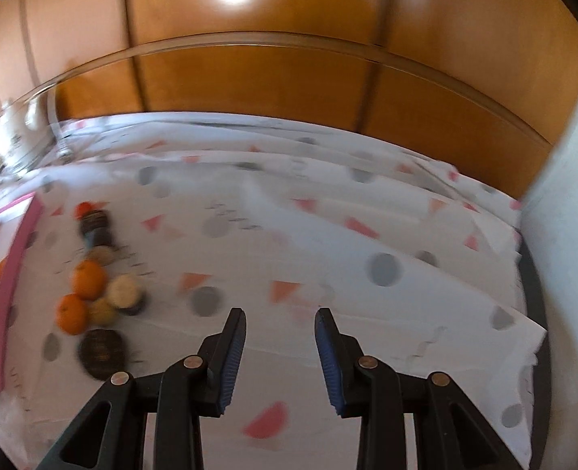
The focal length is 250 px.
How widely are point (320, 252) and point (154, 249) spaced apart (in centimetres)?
17.2

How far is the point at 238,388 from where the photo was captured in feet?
0.542

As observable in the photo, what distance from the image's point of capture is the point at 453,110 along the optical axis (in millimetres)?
280

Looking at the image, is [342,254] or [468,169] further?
[468,169]

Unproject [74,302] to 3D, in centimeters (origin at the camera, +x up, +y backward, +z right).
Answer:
(-5.9, -15.8, -19.6)

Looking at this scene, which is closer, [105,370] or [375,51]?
[105,370]

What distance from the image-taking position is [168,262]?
0.748 ft

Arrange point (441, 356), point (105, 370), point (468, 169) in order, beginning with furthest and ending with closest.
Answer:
point (468, 169) > point (441, 356) > point (105, 370)

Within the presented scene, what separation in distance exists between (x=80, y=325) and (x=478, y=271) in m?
0.443

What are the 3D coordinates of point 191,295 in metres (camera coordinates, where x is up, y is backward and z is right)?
(-0.054, -0.210, -0.089)

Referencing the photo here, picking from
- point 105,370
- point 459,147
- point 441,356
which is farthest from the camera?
point 459,147

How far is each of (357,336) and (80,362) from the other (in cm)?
24.4

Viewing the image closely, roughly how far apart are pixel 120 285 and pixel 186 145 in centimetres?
24.2

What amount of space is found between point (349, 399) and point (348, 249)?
170 mm

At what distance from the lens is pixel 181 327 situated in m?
0.190

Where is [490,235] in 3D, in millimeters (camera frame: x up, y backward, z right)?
(3, -254, 272)

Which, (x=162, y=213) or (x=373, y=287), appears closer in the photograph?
(x=373, y=287)

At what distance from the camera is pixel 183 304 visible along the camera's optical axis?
20.3 cm

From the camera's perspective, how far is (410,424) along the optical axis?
120 millimetres

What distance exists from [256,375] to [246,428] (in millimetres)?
46

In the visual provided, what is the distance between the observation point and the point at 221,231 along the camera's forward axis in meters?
0.257

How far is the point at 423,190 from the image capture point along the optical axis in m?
0.273

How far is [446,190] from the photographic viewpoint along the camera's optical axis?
292 mm
